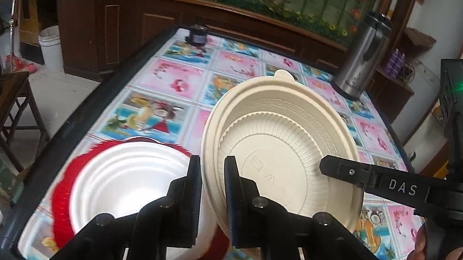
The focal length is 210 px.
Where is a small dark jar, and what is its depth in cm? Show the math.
Pixel: (197, 35)
Edge pixels: (193, 46), (202, 25)
Size in pixels = sqrt((202 - 193)**2 + (46 - 25)**2) = 23 px
Actual size ~ 6.8 cm
Distance = focal length * actual size / size in pixels = 210 * 6.8 / 23 = 62.1 cm
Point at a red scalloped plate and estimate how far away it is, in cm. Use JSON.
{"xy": [62, 204], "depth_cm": 16.8}
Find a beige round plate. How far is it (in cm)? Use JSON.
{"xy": [283, 146], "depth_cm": 17.6}
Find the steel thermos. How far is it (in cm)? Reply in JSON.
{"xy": [358, 57], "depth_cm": 53.0}
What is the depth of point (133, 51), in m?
1.510
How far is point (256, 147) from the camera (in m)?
0.167
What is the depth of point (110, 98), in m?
0.372
